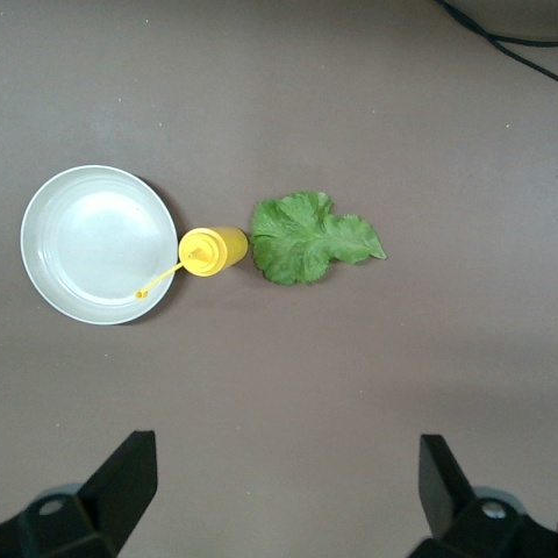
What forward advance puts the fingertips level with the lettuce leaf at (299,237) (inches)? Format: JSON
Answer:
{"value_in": 16.2}
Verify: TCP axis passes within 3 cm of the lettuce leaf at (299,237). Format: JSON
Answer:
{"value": false}
